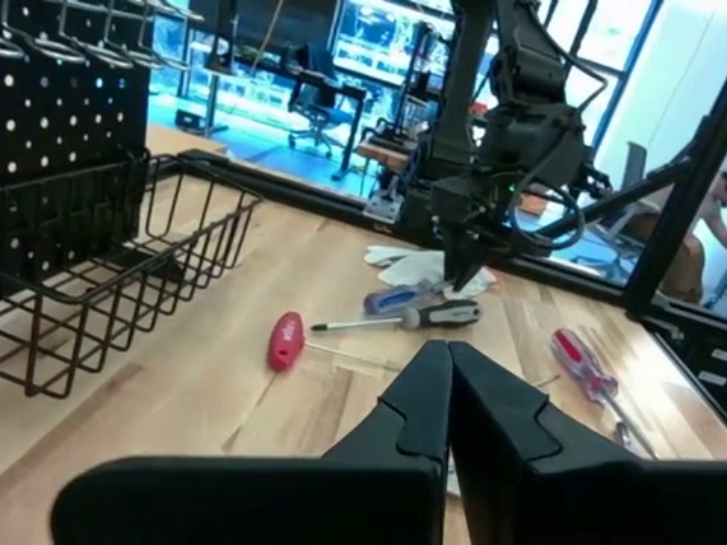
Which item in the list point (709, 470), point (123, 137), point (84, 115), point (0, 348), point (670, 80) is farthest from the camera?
point (670, 80)

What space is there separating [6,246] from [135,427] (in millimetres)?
166

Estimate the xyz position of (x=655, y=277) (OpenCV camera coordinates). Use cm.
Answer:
(42.9, 0.8, 68.8)

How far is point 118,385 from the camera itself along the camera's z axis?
0.297 metres

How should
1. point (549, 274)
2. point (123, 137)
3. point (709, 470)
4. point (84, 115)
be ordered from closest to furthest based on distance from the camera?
point (709, 470) < point (84, 115) < point (123, 137) < point (549, 274)

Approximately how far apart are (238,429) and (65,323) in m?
0.143

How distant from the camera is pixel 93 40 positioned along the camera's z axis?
0.363m

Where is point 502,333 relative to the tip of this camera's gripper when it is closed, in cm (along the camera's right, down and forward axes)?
(12.2, 4.2, 37.6)

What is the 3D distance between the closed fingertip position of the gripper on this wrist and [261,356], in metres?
0.262

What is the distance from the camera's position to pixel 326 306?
0.435 m

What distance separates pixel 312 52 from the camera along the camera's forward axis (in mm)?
3664

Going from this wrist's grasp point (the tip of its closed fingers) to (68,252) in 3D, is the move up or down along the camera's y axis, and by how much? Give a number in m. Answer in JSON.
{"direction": "up", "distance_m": 0.036}

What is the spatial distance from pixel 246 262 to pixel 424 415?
41.9 centimetres

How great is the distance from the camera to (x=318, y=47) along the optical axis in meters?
3.641

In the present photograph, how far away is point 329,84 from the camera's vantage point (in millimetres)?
3593

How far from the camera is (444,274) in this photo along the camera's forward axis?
21.74 inches

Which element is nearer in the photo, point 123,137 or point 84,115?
point 84,115

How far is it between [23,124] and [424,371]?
1.154ft

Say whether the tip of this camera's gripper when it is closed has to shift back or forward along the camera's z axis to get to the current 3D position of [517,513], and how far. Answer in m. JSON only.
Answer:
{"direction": "back", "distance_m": 0.051}

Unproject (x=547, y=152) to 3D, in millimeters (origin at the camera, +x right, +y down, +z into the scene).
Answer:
(174, -113, 451)

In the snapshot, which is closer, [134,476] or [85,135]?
[134,476]

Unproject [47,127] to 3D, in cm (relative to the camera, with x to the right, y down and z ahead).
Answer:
(-21.5, -9.9, 34.9)

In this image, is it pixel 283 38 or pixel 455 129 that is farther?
pixel 283 38

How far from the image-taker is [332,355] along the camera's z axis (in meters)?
0.373

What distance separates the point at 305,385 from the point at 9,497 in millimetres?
163

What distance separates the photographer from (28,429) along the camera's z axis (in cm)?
25.8

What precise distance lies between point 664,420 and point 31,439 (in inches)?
18.25
